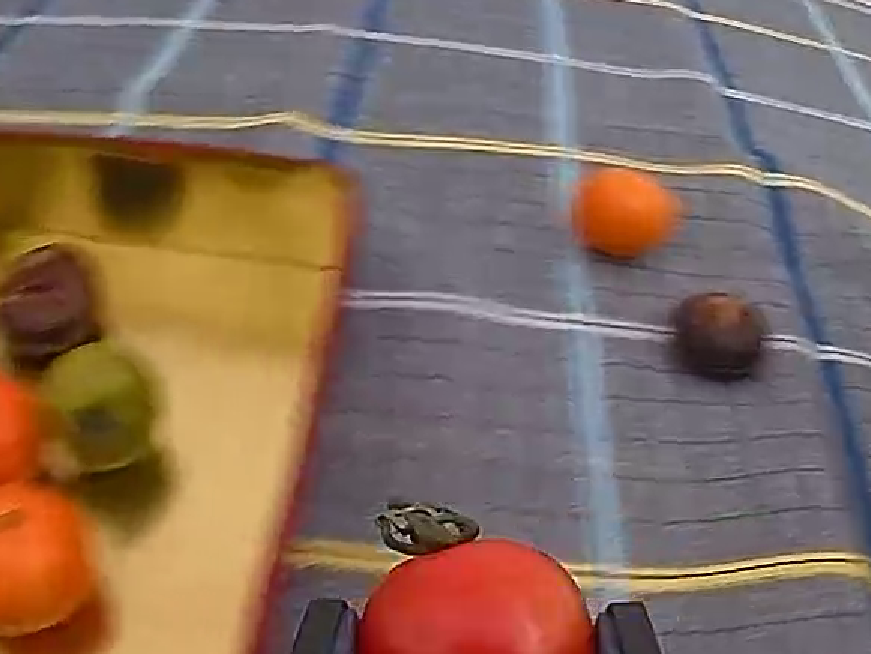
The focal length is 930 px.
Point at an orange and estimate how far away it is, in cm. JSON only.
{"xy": [622, 215], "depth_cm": 35.8}
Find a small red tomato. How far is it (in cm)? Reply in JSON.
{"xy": [472, 636], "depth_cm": 10.8}
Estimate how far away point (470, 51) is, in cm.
48.6
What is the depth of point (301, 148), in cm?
39.9
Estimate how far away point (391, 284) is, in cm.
34.5
